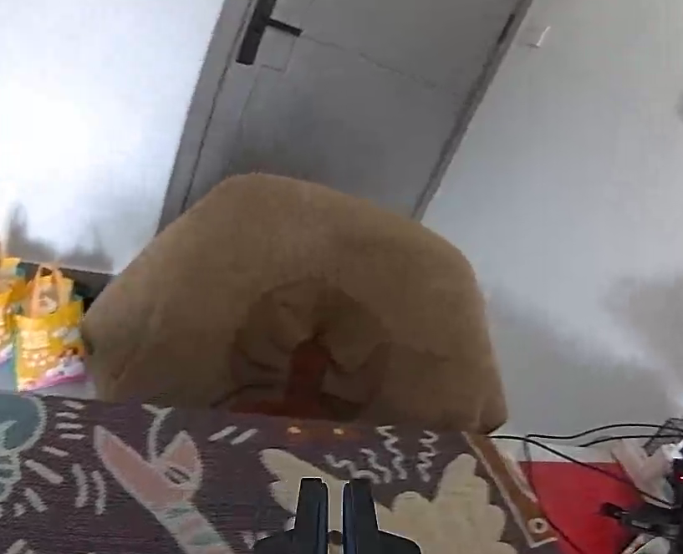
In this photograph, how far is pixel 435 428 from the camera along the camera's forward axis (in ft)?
2.16

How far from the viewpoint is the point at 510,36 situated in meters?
1.52

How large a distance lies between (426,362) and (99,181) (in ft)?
4.13

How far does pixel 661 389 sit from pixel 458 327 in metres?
0.55

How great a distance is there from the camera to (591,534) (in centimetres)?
53.6

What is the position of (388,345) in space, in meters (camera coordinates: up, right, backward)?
(-0.090, 0.062, -0.678)

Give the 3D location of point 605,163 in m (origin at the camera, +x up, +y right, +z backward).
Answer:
(0.300, 0.641, -1.129)

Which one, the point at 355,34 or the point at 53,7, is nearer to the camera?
the point at 53,7

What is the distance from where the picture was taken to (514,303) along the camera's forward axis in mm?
1335

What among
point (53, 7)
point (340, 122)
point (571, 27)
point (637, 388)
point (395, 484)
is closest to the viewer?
point (395, 484)

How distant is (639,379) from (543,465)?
473 millimetres

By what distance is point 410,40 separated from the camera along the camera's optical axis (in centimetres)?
148.0

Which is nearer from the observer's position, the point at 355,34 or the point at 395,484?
the point at 395,484

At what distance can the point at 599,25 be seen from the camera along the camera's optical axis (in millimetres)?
1180

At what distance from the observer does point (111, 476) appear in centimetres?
37.4

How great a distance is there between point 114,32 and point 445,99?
104.4cm

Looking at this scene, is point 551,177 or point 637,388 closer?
point 637,388

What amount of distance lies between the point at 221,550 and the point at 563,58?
4.857ft

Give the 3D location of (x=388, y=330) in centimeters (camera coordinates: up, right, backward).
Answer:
(-7.0, 6.2, -67.7)

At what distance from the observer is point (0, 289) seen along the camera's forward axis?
44.76 inches

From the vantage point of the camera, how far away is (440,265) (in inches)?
26.99

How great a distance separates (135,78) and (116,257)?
0.62 metres

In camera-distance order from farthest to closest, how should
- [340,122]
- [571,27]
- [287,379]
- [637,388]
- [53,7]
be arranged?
[340,122]
[571,27]
[53,7]
[637,388]
[287,379]
